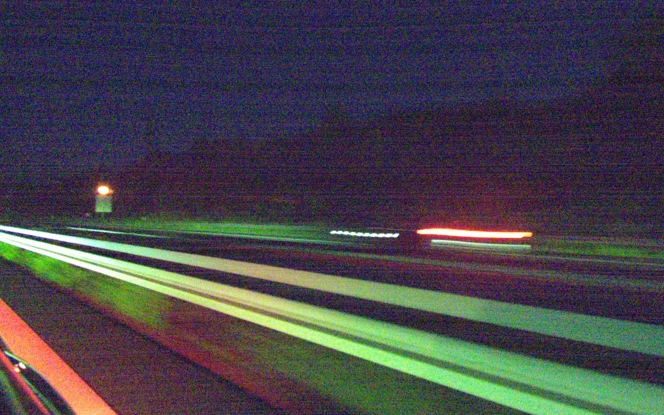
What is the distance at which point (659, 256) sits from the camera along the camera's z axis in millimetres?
15770

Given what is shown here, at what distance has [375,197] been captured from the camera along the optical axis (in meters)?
31.8

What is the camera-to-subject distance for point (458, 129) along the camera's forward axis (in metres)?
30.2

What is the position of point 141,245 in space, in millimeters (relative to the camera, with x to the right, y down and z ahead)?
(-5208, 1008, 9788)

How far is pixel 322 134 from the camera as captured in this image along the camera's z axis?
124ft

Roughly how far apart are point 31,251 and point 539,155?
83.4ft

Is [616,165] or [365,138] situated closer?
[616,165]

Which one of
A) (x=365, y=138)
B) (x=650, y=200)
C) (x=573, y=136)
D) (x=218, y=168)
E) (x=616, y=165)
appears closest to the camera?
(x=650, y=200)

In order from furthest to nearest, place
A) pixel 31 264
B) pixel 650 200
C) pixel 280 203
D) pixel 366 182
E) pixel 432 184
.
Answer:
pixel 280 203 > pixel 366 182 > pixel 432 184 > pixel 650 200 > pixel 31 264

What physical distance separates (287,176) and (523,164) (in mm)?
23305

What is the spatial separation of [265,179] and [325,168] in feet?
29.1

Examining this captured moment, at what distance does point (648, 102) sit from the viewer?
69.4 ft

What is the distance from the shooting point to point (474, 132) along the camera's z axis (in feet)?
93.1

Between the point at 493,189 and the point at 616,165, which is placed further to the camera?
the point at 493,189

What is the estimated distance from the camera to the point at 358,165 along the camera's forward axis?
32.8 metres

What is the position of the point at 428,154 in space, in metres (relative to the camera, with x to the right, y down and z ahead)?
(7.94, -4.24, 30.00)

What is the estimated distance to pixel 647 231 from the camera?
732 inches

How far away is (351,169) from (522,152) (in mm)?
14902

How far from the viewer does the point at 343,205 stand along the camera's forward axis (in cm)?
3405

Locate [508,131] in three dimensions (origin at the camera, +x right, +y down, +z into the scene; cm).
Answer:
(1252, -522, 2583)

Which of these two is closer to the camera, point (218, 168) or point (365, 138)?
point (365, 138)

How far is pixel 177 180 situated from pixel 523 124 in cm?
5142

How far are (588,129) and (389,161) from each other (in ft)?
47.2
